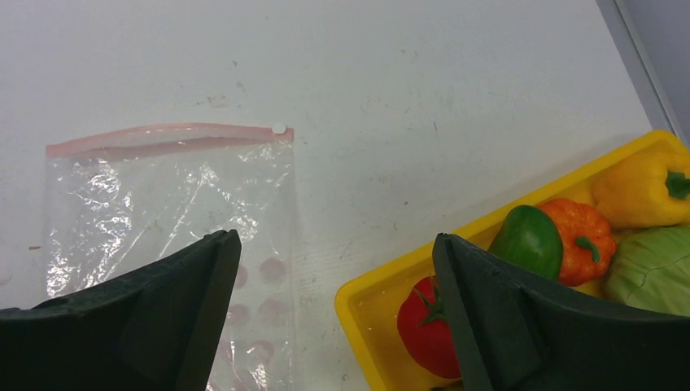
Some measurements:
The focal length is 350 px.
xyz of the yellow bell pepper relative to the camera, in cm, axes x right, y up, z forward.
[26.7, 0.4, 31.2]
